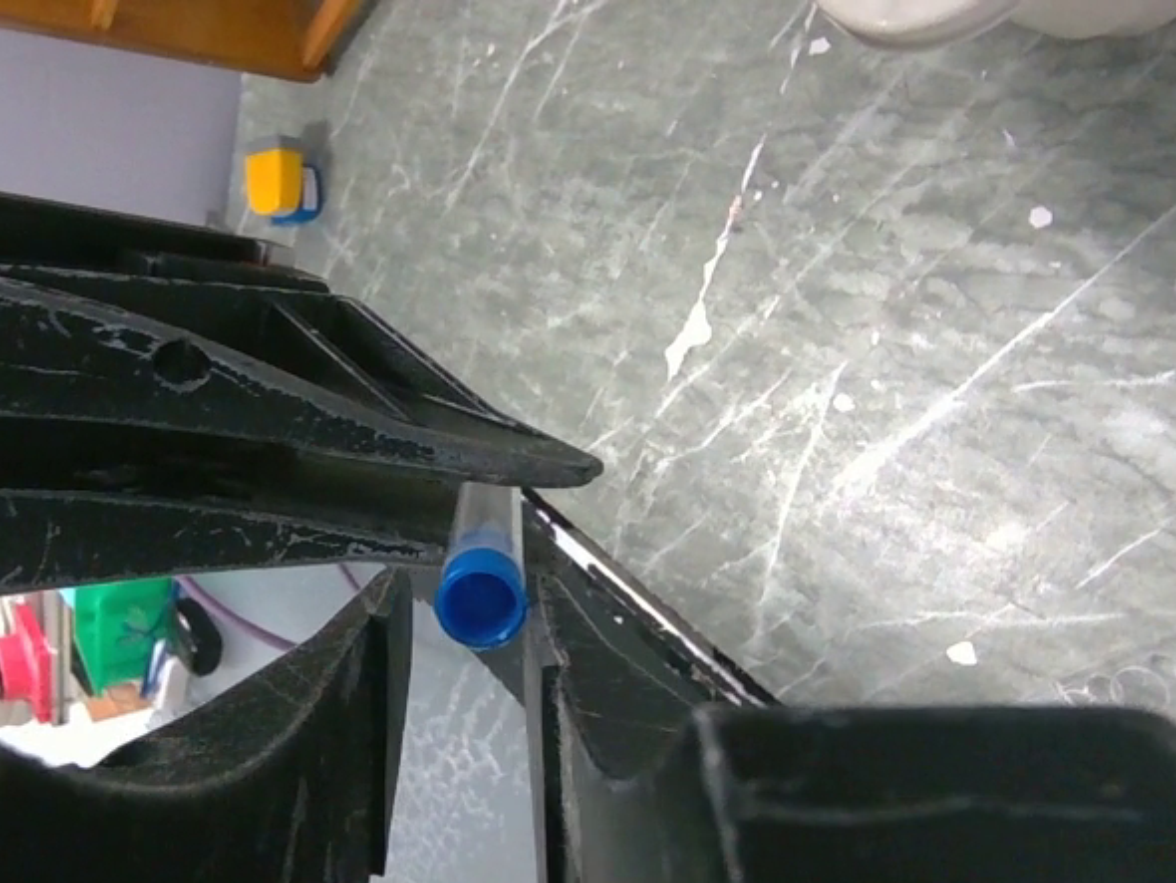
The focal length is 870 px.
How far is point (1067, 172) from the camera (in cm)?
28.3
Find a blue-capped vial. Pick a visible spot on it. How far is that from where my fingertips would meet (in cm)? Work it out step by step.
Where the fingertips would meet: at (468, 583), depth: about 14.9 cm
Blue-capped vial: at (483, 579), depth: about 12.5 cm
Forward = object depth - fingertip depth = 12.5 - 14.9 = -2.4 cm
Right of the fingertips: about 0.3 cm
Down from the fingertips: about -0.4 cm
Total distance = sqrt(forward^2 + right^2 + down^2) = sqrt((-2.4)^2 + 0.3^2 + (-0.4)^2) = 2.5 cm
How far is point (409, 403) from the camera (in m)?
0.18
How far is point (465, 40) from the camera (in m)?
0.50
